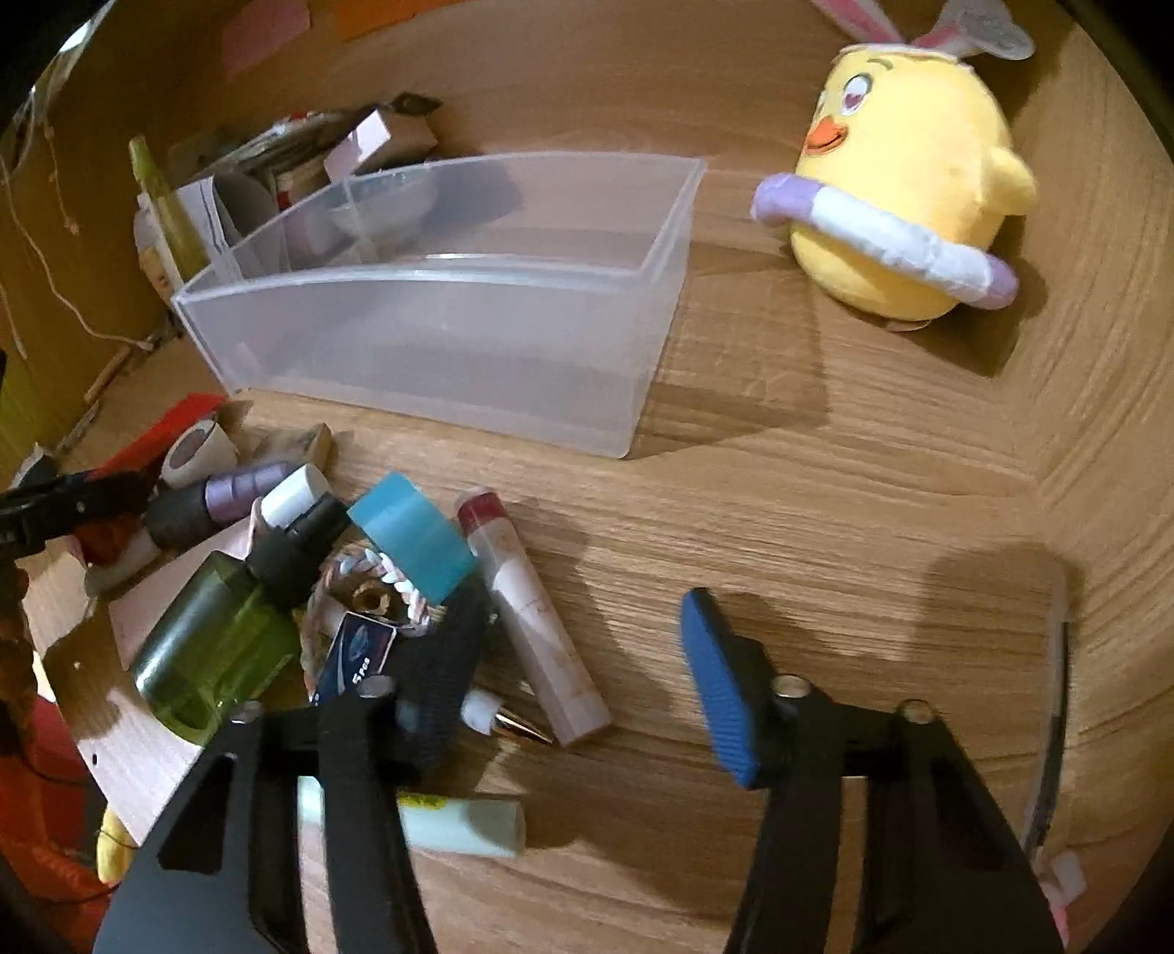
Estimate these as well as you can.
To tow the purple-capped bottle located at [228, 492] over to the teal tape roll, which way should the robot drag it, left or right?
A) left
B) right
B)

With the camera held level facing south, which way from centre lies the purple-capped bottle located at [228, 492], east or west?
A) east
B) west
A)

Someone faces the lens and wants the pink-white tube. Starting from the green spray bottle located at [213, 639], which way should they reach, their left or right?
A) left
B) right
A)

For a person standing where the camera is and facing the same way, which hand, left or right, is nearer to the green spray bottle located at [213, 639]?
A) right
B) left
B)

